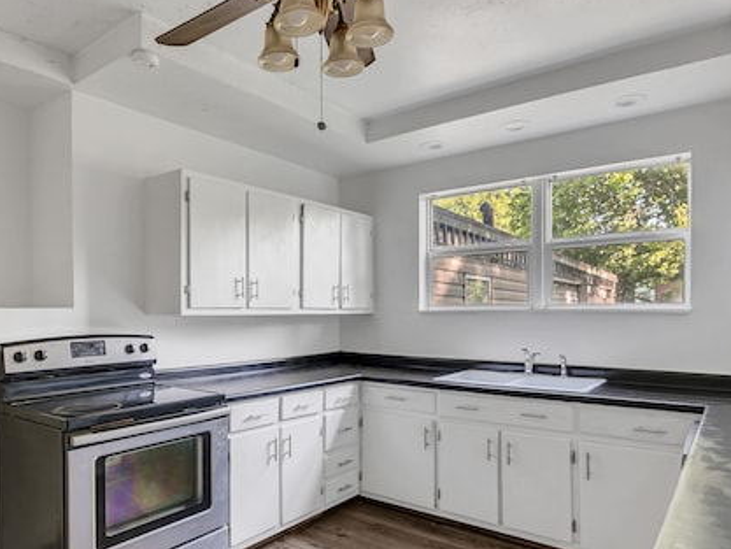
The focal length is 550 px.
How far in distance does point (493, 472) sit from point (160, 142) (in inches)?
107

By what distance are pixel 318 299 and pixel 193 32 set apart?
223 cm

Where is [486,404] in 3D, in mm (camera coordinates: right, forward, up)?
(674, 3234, -743)

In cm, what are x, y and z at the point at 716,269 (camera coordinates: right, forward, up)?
(187, 322, 3)

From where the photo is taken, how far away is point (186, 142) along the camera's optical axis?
130 inches

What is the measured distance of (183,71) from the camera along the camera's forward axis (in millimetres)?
2547

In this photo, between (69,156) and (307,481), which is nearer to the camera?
(69,156)

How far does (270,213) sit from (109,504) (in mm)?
1903

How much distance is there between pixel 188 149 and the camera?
3312 millimetres

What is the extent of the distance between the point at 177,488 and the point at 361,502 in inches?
64.8

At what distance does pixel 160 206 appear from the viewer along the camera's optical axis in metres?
2.96

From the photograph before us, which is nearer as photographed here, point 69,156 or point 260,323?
point 69,156

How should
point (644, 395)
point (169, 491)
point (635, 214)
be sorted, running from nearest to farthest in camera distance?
point (169, 491), point (644, 395), point (635, 214)

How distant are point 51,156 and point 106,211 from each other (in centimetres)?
41

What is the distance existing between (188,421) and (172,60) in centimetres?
165

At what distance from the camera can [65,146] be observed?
2.71 m

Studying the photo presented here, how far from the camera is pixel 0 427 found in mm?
2271

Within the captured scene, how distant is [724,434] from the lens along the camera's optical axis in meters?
1.97

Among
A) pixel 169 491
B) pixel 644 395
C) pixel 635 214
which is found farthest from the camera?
pixel 635 214

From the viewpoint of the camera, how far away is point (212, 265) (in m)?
3.00

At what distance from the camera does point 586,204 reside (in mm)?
3696

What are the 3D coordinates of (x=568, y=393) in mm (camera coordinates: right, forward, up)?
(1052, 3035, -630)

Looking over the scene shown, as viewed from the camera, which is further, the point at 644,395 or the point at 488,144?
the point at 488,144
